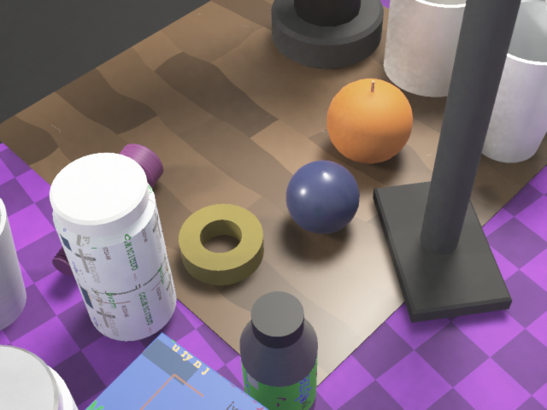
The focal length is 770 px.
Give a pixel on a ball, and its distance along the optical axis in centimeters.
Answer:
(322,196), 56.2 centimeters

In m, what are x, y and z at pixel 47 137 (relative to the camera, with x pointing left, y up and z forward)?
(0.200, 0.059, 0.681)

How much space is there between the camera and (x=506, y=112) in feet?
1.972

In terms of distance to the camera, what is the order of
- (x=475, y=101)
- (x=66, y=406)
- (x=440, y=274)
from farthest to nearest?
(x=440, y=274) → (x=475, y=101) → (x=66, y=406)

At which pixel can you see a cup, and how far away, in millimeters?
[521,90], 577 millimeters

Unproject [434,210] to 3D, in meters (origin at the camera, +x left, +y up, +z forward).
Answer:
(-0.113, -0.004, 0.537)

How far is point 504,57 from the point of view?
43.5 cm

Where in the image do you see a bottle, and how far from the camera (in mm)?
(279, 354), 435 mm

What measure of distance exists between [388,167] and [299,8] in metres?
0.185

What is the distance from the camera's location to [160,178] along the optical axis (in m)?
0.646

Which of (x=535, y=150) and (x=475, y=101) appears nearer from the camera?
(x=475, y=101)

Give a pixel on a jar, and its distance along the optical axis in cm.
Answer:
(114, 244), 45.6 cm

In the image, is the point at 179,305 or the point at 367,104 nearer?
the point at 179,305

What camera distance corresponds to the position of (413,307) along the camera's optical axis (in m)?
0.540

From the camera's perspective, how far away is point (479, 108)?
457mm

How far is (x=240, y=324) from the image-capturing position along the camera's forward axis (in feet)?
1.809

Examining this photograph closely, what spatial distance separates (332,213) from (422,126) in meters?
0.162

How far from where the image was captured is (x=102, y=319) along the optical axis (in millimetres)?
523

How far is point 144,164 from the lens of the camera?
24.03 inches

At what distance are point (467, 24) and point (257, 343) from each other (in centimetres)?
21.3

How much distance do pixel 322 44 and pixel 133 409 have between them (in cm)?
45.5
